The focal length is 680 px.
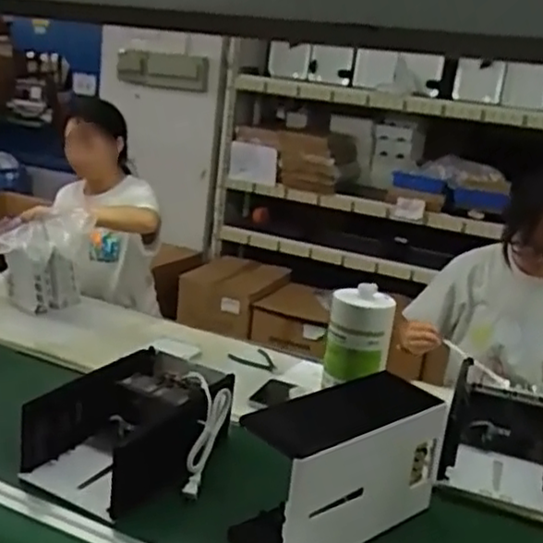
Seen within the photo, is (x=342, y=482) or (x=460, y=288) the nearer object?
(x=342, y=482)

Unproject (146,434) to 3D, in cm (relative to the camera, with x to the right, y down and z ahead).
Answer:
(-20.9, 27.2, 113.8)

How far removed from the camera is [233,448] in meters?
1.213

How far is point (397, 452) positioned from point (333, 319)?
366 mm

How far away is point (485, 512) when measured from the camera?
3.784 ft

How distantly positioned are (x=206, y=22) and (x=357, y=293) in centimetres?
60.1

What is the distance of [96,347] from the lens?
1587mm

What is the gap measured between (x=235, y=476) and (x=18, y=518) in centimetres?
34.6

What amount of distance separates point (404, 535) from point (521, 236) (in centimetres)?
75.0

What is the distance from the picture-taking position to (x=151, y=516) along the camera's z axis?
1.076 metres

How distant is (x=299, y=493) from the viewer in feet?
3.084

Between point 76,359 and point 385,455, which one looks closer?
point 385,455

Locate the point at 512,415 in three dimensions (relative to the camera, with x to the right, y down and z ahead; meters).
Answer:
(0.506, 0.301, 1.422)

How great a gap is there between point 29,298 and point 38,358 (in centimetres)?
29.2

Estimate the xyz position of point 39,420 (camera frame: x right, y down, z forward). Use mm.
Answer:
(-390, 251, 1146)

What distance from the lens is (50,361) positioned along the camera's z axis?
1.612 meters

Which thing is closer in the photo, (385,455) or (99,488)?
(385,455)

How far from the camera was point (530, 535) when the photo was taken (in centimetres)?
111.1

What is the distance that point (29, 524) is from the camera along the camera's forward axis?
1.060 meters

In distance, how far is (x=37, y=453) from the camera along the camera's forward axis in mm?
1168

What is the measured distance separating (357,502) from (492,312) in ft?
2.775

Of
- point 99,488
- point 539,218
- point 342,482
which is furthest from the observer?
point 539,218

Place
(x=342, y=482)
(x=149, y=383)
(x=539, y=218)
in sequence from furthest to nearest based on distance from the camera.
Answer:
(x=539, y=218) → (x=149, y=383) → (x=342, y=482)
